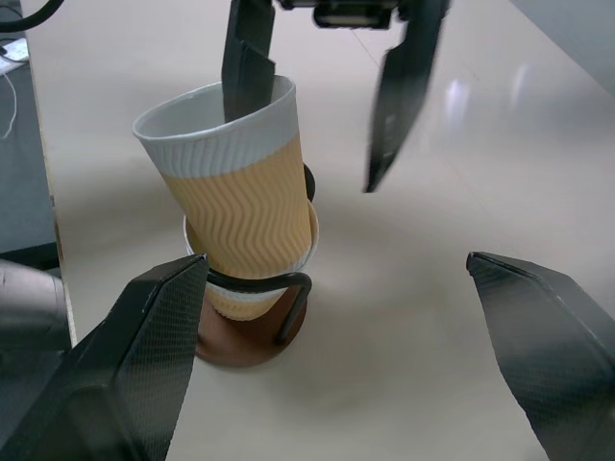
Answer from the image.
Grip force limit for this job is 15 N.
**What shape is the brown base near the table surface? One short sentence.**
The brown base is round.

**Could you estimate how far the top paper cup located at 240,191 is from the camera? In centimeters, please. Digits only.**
16

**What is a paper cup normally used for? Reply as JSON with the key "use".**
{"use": "holding drinks"}

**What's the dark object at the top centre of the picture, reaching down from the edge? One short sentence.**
It is a robot gripper with two dark fingers.

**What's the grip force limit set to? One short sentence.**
The grip force limit is 15 N.

